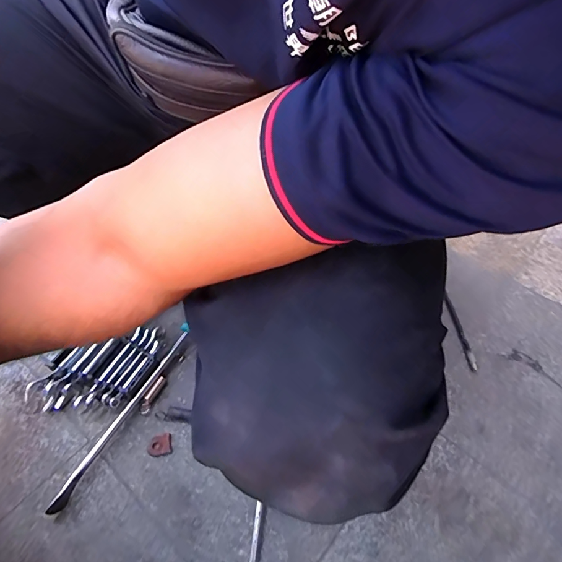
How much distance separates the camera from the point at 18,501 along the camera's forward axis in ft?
1.616

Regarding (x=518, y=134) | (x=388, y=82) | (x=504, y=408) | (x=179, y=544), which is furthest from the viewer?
(x=504, y=408)

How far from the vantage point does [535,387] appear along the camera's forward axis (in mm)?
560

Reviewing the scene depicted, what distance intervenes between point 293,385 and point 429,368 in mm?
79

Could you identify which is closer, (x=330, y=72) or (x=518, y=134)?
(x=518, y=134)

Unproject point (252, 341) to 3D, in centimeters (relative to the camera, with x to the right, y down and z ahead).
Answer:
(-1.4, 3.0, 20.6)

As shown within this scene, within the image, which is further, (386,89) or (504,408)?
(504,408)

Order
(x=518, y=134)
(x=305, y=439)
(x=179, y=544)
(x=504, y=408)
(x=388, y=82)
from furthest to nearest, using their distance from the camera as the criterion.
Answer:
(x=504, y=408), (x=179, y=544), (x=305, y=439), (x=388, y=82), (x=518, y=134)

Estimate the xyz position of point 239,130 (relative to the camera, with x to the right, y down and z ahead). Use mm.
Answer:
(-20, -70, 193)

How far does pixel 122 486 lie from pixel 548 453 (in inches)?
20.53

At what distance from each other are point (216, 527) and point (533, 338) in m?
0.509

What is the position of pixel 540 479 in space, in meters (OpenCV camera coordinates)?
(0.311, 0.238, 0.494)

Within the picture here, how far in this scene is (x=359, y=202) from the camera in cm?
17.3

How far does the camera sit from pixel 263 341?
20.5 centimetres

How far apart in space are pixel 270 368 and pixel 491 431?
0.474 m

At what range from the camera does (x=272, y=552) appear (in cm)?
45.4

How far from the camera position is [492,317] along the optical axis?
2.174 feet

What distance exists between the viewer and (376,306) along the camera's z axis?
210 millimetres

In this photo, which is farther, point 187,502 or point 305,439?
point 187,502

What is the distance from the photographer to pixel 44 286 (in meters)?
0.254

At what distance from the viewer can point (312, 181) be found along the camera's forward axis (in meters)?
0.172

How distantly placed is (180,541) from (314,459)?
36.9cm

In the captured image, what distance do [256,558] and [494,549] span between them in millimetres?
262
